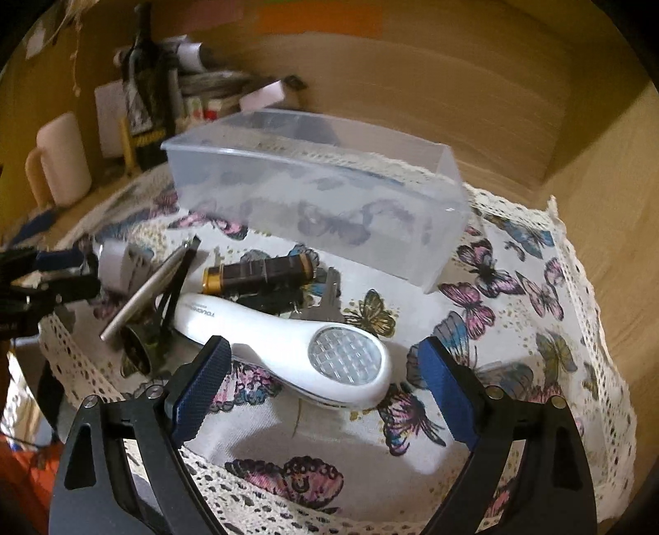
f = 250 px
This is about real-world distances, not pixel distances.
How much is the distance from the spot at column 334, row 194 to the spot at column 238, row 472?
17.2 centimetres.
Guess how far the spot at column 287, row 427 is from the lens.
11.2 centimetres.
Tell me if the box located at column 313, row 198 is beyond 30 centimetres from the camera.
No.
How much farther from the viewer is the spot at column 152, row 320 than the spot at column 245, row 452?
2.1 centimetres.
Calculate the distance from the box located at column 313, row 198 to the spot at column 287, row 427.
14.3 centimetres.
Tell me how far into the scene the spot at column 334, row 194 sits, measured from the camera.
16.1 centimetres.
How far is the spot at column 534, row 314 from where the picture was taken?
17.5 centimetres.
